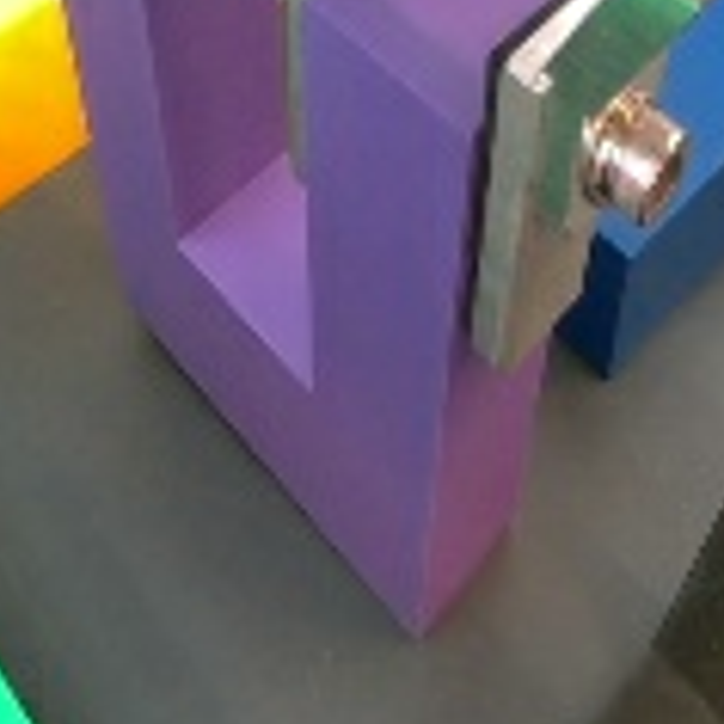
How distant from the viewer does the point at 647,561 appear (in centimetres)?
20.1

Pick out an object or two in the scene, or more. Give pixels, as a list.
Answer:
- matte purple U-shaped block (297, 205)

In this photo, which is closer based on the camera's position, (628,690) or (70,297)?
(628,690)

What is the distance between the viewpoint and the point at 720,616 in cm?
17.5

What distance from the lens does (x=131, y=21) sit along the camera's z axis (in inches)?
7.48

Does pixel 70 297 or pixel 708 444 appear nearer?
pixel 708 444

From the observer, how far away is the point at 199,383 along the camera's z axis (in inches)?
8.95

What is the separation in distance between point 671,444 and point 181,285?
0.382ft

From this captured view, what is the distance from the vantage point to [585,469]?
214 mm

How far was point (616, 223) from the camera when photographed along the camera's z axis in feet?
0.685

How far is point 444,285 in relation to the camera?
148mm

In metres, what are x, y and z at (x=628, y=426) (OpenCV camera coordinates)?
(0.061, 0.011, 0.219)

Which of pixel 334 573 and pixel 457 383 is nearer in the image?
pixel 457 383

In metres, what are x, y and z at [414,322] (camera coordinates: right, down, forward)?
(0.009, -0.005, 0.160)

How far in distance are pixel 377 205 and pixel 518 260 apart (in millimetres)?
28

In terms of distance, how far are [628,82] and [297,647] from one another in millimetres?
113

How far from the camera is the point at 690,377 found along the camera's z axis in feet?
0.740

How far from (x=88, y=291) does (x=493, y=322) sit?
0.449 feet
